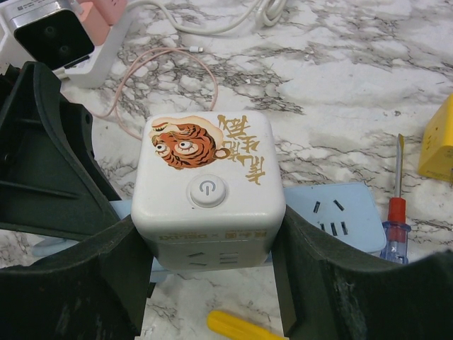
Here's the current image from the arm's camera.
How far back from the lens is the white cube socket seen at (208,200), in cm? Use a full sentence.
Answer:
The z-distance from the camera to the white cube socket seen at (208,200) is 10 centimeters.
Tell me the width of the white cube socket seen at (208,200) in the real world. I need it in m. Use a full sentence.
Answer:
The real width of the white cube socket seen at (208,200) is roughly 0.05 meters.
